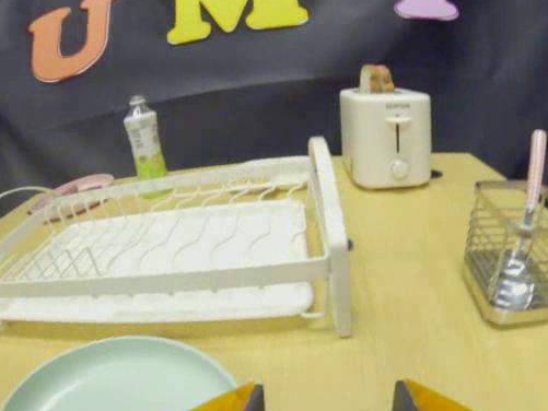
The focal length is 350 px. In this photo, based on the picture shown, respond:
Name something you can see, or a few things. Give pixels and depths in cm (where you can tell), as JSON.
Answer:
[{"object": "pinkish dish", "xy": [72, 188]}, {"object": "white toaster", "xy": [387, 136], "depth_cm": 47.6}, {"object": "pale green plate", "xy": [94, 396], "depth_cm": 18.4}, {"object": "white dish rack", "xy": [171, 248], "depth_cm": 39.5}, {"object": "small bottle", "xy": [146, 139], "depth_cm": 59.2}, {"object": "wire basket", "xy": [523, 251]}]

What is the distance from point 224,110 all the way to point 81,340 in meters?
0.690

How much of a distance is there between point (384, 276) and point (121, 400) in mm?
253

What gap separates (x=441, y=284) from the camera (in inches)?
11.05

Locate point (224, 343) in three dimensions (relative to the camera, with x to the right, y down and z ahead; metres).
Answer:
(-0.040, 0.115, 0.241)

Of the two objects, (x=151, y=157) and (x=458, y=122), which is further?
(x=458, y=122)

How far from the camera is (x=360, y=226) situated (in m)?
0.416

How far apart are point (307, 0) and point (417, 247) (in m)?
0.726

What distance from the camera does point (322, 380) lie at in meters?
0.194

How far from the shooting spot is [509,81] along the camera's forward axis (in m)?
0.699

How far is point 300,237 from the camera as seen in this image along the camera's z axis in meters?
0.383

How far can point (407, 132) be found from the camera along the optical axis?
466 mm

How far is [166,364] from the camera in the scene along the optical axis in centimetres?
20.5

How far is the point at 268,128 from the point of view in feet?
2.722

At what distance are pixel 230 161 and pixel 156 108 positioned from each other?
0.252m

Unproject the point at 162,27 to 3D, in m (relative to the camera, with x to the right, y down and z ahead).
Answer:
(-0.301, -0.522, 0.748)

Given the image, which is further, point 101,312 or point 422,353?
point 101,312
